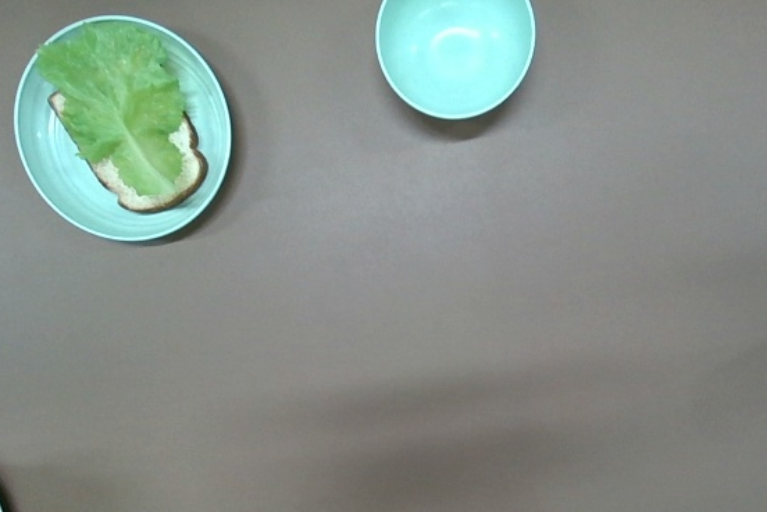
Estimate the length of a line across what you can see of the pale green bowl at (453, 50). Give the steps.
True size ≈ 13.2 cm
Edges: (378, 57), (532, 57)
Size in the image = 532 − 378 = 154 px
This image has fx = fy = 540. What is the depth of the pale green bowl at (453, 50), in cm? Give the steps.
Depth = focal length × true size / size in the image = 540 × 13.2 / 154 = 46.3 cm
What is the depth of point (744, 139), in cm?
50.4
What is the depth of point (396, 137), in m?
0.507
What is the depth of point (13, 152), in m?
0.512
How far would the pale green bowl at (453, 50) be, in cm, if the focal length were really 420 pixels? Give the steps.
Depth = focal length × true size / size in the image = 420 × 13.2 / 154 = 36.0 cm
